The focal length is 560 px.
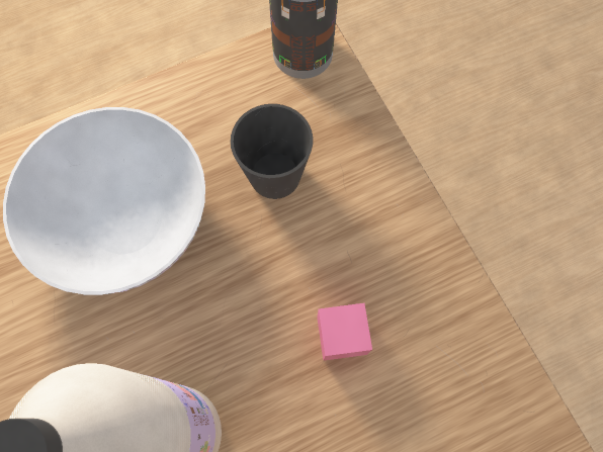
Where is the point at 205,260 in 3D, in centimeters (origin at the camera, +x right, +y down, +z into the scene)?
(-9.8, 3.5, 56.9)

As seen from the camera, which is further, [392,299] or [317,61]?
[317,61]

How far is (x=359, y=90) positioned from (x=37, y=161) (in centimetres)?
34.9

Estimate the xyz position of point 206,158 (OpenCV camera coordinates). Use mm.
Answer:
(-103, -74, 607)

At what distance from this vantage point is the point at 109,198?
587mm

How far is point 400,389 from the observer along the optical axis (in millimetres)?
529

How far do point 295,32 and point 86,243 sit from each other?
302 mm

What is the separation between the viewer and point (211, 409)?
0.497 meters

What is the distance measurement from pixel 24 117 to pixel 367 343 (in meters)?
1.144

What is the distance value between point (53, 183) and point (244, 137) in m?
0.202

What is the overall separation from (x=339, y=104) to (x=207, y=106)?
0.148m

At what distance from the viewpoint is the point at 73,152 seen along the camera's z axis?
56.9 cm

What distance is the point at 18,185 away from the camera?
1.745 feet

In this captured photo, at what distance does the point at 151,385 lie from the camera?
326mm

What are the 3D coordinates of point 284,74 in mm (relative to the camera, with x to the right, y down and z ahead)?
(-19, -174, 642)

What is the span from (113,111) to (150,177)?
0.078 metres

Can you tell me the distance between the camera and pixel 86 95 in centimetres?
133.6

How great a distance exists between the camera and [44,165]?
553 mm

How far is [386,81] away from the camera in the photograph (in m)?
1.352

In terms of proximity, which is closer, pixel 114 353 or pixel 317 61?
pixel 114 353
